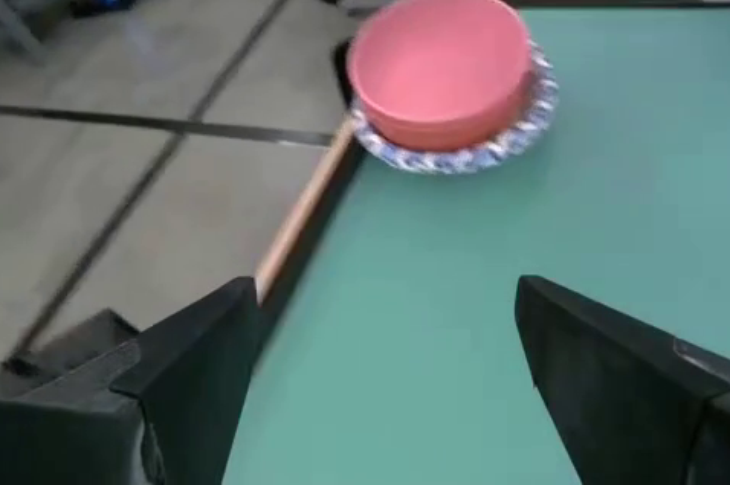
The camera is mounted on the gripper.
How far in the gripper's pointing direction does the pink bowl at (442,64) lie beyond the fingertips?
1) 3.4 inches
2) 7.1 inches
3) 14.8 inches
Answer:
3
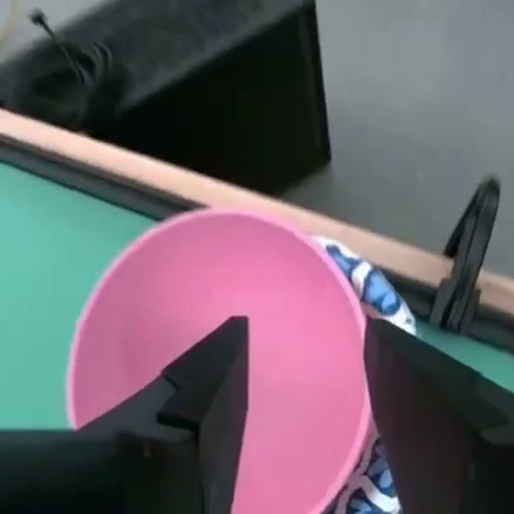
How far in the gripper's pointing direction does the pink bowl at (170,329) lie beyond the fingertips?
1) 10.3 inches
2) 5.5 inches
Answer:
2
